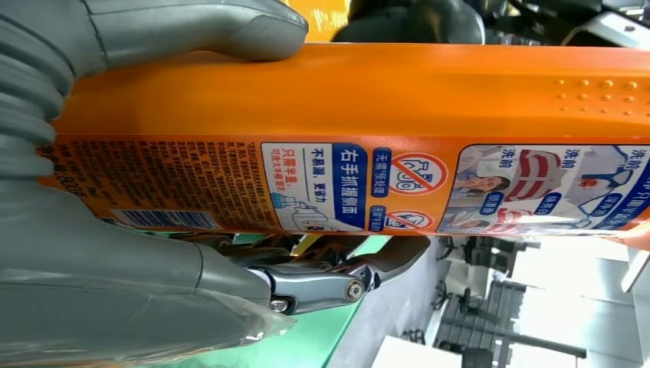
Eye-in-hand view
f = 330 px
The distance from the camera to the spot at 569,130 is 8.8 centimeters.
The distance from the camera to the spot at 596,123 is 8.8 centimeters.
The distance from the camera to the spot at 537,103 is 8.9 centimeters.
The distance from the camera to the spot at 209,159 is 9.8 centimeters.
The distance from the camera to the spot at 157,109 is 9.5 centimeters.
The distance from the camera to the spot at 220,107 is 9.5 centimeters.
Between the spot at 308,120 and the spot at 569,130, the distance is 7.1 centimeters.
